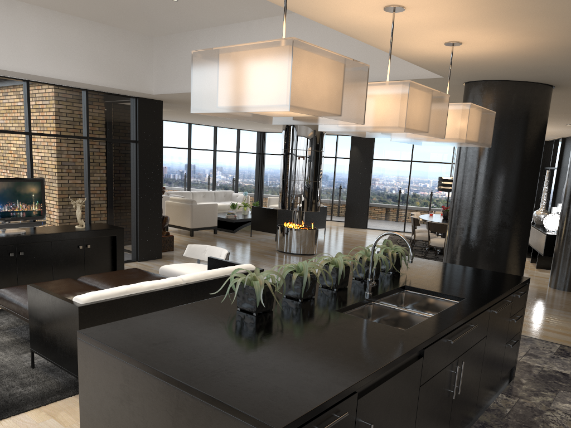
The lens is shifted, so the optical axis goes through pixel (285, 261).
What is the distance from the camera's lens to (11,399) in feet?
12.0

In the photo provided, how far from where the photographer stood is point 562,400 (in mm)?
3682

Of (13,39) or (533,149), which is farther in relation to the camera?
(13,39)

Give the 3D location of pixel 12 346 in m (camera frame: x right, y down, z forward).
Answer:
(-2.56, 0.80, 4.61)

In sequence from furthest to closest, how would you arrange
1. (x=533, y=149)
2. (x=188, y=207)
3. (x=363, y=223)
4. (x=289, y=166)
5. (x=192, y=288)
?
(x=363, y=223) → (x=188, y=207) → (x=289, y=166) → (x=533, y=149) → (x=192, y=288)

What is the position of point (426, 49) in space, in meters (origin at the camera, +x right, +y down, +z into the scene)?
(1.06, -1.58, 3.69)

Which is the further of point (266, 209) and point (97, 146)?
point (266, 209)

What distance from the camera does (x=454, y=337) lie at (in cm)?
265

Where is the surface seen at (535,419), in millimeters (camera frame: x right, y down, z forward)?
(1714, 1089, 3374)

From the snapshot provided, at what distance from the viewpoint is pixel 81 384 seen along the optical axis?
224 centimetres

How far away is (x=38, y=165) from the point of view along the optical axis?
23.1ft

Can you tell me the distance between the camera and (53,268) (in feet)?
22.1

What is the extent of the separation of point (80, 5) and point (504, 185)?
18.2ft

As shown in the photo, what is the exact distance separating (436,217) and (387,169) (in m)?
3.34

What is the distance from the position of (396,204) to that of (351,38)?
9308 millimetres

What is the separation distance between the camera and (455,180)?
5.15 meters

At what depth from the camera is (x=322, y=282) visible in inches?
127

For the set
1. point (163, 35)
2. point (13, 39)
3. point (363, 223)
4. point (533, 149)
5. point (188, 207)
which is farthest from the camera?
point (363, 223)

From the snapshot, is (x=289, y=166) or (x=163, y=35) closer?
(x=163, y=35)

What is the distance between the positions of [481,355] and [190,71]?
5.67m

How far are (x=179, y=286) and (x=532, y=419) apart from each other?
289 centimetres

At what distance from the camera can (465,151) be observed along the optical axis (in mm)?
4998

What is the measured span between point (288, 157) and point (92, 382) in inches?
315
